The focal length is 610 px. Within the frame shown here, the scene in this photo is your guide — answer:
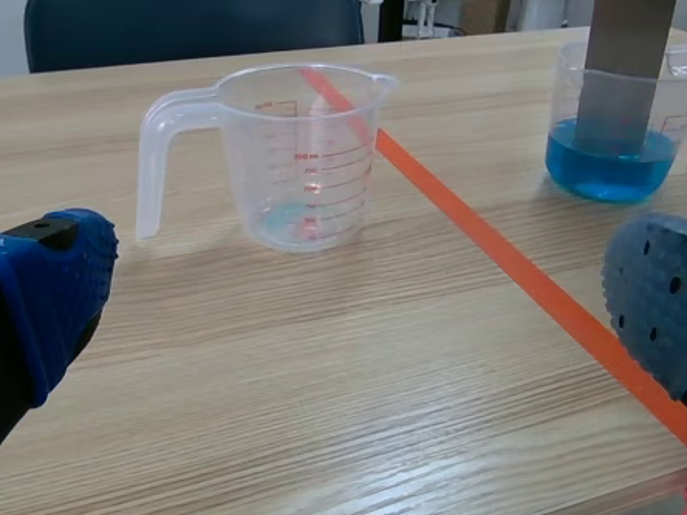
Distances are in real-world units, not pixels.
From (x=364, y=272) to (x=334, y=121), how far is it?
0.09 metres

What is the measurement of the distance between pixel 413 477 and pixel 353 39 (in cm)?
71.5

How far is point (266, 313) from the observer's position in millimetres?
299

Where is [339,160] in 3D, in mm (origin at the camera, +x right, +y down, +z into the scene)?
(-2, -49, 305)

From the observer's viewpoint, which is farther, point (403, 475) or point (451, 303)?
point (451, 303)

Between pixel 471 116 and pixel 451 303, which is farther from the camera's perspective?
pixel 471 116

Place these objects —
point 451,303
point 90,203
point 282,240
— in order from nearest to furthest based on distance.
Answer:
1. point 451,303
2. point 282,240
3. point 90,203

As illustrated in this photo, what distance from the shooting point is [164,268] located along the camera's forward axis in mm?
326

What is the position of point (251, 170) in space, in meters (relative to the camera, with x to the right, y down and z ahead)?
(-0.047, -0.044, 0.306)

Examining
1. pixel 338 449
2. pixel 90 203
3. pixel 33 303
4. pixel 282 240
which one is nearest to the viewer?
pixel 33 303

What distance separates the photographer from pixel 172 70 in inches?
24.55

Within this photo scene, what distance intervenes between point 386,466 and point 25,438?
0.454ft

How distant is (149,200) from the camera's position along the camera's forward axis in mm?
327

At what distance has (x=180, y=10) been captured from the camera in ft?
2.49

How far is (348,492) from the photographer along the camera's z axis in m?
0.22

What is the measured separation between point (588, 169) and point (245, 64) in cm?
39.2

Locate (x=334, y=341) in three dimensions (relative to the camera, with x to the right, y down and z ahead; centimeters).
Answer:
(-0.4, 3.9, 28.5)

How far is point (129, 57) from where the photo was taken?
74.2cm

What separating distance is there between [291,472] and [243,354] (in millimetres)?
67

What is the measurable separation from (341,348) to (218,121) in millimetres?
131

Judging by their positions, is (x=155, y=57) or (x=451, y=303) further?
(x=155, y=57)

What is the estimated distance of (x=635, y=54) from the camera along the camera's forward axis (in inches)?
14.33

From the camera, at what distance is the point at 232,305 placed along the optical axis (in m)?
0.30
